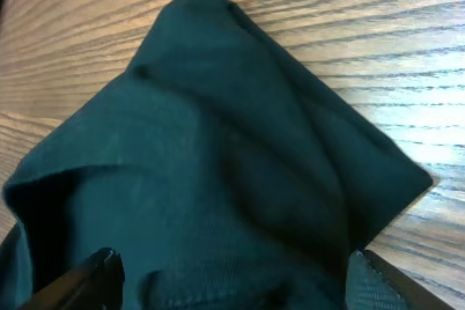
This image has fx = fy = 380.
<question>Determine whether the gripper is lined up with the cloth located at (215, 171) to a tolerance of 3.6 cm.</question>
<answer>yes</answer>
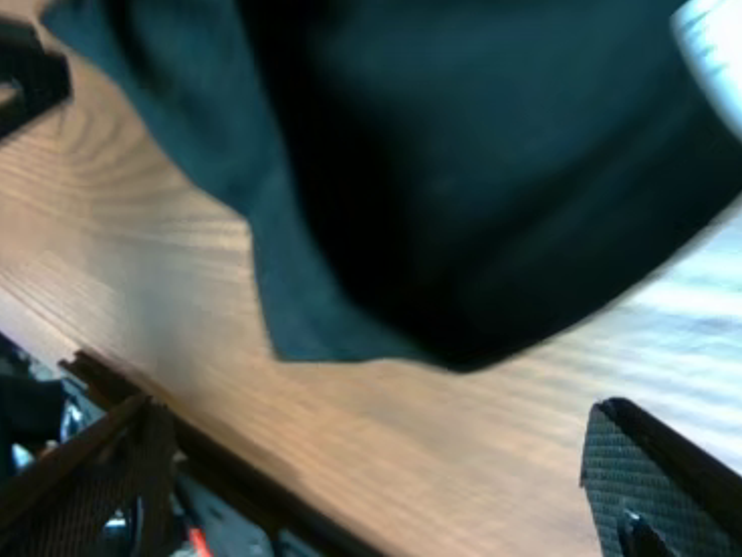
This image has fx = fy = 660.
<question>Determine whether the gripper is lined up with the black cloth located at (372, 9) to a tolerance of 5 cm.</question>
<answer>yes</answer>
